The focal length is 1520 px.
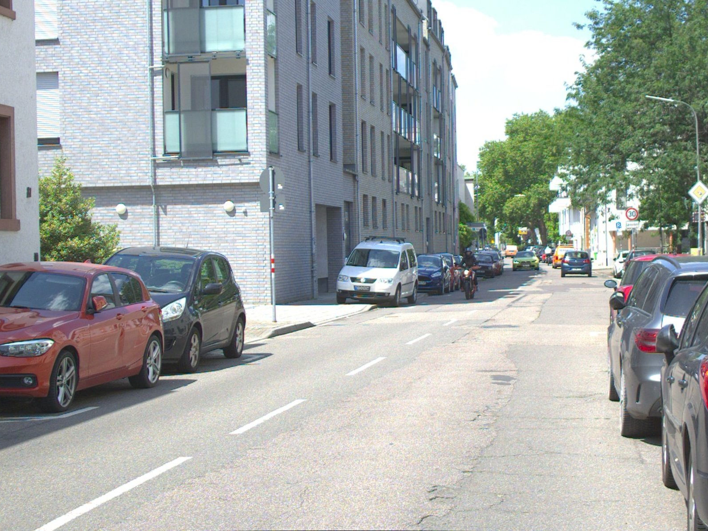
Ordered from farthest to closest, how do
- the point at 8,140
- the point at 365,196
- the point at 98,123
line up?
1. the point at 365,196
2. the point at 98,123
3. the point at 8,140

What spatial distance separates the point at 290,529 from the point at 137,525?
2.74ft

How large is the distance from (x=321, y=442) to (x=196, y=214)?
30057mm

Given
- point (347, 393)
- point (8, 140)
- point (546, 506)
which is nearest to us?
point (546, 506)

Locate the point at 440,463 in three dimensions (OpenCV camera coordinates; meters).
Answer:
(0.59, 1.34, 10.34)

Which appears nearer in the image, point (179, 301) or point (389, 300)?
point (179, 301)

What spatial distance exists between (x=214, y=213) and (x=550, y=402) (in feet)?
88.3

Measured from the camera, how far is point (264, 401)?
49.2 ft

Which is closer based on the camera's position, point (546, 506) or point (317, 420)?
point (546, 506)

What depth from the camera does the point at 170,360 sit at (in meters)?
17.9

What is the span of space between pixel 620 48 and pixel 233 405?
67.6 meters

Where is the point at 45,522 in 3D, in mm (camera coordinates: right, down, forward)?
(-1653, 1370, 8125)

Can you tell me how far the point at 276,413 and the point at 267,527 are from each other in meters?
5.96

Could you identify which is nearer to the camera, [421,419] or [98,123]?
[421,419]

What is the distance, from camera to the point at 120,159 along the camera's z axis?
41.2 m

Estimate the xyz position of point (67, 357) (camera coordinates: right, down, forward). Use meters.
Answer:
(-2.80, 0.90, 14.81)

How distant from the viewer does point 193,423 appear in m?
13.1

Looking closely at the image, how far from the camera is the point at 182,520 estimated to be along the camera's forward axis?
8.02 metres

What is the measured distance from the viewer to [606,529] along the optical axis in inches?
315

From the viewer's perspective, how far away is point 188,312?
64.8 feet

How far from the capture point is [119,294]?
17.6 meters

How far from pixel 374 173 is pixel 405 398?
144ft

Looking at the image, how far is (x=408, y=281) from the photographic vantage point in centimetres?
4245
